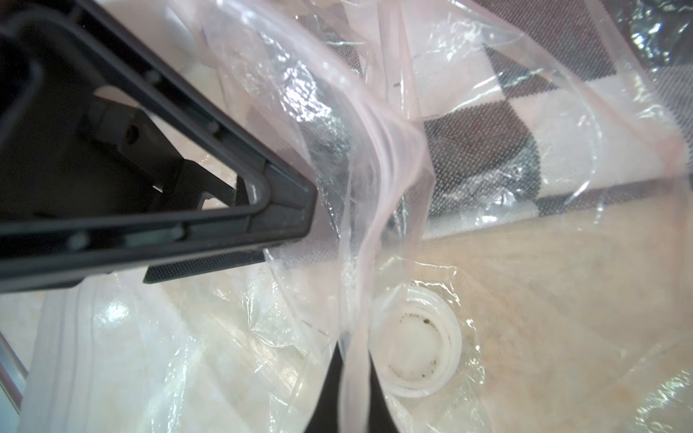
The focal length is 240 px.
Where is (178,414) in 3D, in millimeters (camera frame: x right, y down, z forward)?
(-142, 160, 204)

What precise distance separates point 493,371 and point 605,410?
0.255 ft

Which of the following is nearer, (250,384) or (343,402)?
(343,402)

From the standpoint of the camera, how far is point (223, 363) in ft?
0.69

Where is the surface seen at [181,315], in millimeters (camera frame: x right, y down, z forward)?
(-150, 89, 221)

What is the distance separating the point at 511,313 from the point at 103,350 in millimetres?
349

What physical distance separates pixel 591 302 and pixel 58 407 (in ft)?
1.45

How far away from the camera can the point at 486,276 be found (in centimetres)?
18.3

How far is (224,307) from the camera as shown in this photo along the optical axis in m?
0.22

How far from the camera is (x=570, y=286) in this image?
180 mm

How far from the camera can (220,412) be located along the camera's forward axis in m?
0.20

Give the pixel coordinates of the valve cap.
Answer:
[414,354]

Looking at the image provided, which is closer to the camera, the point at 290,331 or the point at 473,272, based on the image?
the point at 473,272

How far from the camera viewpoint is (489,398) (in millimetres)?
178

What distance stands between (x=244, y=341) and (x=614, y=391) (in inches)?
11.16

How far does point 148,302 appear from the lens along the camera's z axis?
226 mm

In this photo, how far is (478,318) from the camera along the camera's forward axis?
7.12 inches

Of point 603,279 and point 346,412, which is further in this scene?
point 603,279
